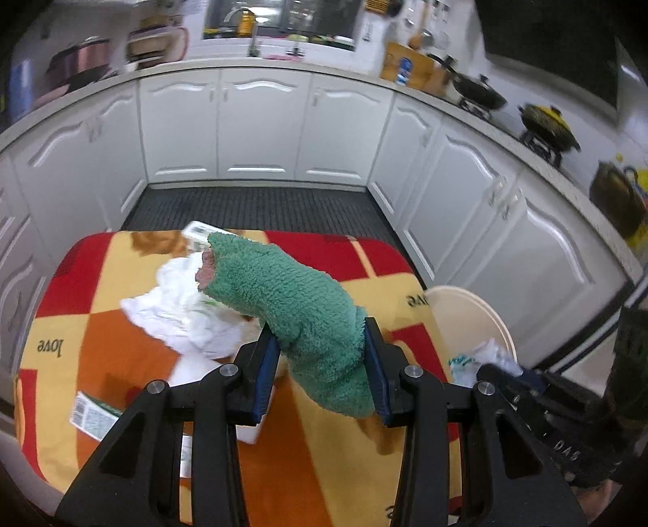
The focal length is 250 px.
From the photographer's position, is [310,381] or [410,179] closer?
[310,381]

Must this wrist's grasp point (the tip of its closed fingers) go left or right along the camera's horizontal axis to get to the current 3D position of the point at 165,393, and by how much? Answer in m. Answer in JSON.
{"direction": "left", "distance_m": 0.050}

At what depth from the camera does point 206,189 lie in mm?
1303

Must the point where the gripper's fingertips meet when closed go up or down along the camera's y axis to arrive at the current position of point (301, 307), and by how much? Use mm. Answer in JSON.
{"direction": "up", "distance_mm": 18}

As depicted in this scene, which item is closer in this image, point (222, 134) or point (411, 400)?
point (411, 400)

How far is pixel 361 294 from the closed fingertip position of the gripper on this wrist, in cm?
19.1

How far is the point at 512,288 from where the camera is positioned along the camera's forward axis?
1.903 ft

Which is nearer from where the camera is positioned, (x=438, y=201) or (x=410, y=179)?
(x=438, y=201)

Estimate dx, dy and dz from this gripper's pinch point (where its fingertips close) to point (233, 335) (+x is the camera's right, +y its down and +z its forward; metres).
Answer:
(-0.088, 0.037, 0.103)

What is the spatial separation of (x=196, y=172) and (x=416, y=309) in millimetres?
1377

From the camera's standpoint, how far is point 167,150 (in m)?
1.08

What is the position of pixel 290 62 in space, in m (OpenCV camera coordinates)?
(-0.144, -0.957, 0.891)

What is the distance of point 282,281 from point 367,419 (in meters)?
0.19

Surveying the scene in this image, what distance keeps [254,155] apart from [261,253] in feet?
4.38

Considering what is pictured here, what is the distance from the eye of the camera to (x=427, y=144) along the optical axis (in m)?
0.93

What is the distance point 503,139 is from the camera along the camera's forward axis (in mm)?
528

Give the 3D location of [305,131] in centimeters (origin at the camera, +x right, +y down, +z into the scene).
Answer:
(-8.5, -71.3, 120.3)

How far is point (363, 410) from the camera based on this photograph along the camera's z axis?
97 mm

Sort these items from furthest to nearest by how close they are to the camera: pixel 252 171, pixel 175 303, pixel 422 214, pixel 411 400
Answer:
pixel 252 171, pixel 422 214, pixel 175 303, pixel 411 400

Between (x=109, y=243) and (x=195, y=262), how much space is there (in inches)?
8.20

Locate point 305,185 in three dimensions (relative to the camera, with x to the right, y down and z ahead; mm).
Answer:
(-97, -477, 1469)

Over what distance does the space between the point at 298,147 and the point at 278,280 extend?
1349mm

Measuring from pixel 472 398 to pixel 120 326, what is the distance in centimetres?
31.9

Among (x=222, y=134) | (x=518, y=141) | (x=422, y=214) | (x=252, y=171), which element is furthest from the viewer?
(x=252, y=171)

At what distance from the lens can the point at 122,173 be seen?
33.58 inches

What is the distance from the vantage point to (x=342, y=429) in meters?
0.20

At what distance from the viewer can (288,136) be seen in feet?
3.97
